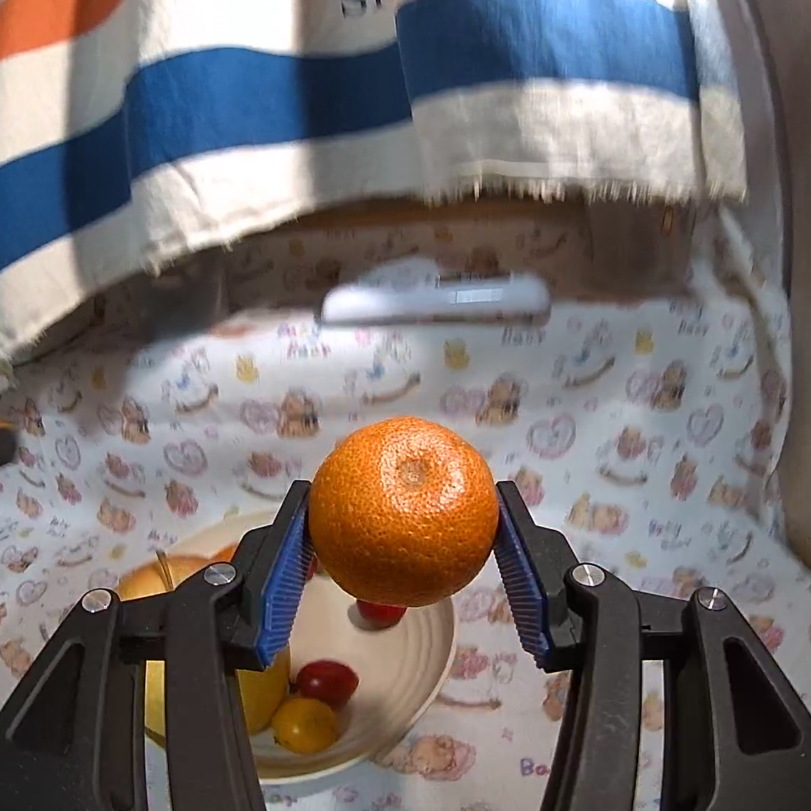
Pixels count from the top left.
(1) Which vertical edge of the picture, left or right, is nearest to the striped cloth at pixel (86, 93)?
Options: left | right
Solution: left
(2) Pulling the striped cloth at pixel (86, 93) to centre it in the picture: is the leading edge its left or right side?
Options: right | left
Solution: right
